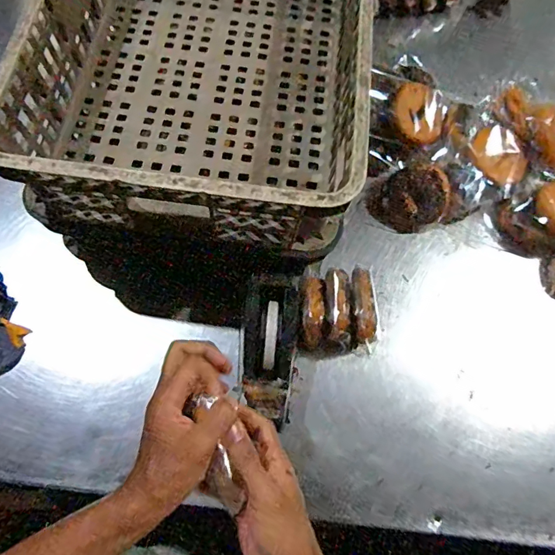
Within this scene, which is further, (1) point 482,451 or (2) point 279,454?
(1) point 482,451

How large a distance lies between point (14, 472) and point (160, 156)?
45.7cm

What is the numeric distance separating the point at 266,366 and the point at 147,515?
0.753 ft

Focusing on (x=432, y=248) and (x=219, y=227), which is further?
(x=432, y=248)

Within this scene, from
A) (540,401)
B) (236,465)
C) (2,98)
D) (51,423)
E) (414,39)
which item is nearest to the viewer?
(236,465)

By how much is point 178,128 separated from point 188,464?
0.443 m

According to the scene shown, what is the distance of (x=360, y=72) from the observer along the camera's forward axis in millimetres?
502

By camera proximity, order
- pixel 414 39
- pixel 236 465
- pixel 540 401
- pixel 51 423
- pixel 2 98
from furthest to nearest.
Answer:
1. pixel 414 39
2. pixel 540 401
3. pixel 51 423
4. pixel 2 98
5. pixel 236 465

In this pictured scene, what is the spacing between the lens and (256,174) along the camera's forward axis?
59.8 cm

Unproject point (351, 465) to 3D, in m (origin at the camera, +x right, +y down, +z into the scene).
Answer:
(0.097, 0.251, 0.636)

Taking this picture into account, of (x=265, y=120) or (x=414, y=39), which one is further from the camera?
(x=414, y=39)

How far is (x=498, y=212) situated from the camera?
73.0 cm

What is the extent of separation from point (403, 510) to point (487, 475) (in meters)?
0.125

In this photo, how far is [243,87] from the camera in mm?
642

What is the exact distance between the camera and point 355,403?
65.7 centimetres

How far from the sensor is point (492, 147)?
699 millimetres

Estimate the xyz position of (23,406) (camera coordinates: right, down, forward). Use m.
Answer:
(-0.350, 0.174, 0.611)

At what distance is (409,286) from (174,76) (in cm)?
48.6

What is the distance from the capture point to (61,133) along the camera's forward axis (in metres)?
0.584

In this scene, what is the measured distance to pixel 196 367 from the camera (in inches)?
15.94

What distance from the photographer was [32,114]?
20.68 inches

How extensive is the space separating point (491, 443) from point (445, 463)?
72mm

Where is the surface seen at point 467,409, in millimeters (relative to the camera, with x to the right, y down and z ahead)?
(264, 182, 661)
